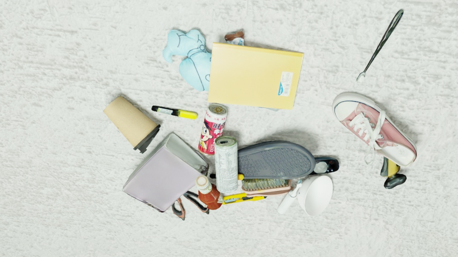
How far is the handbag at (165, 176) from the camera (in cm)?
107.5
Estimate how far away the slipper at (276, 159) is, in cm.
102.3
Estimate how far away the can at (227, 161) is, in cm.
101.4
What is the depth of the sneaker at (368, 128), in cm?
91.2
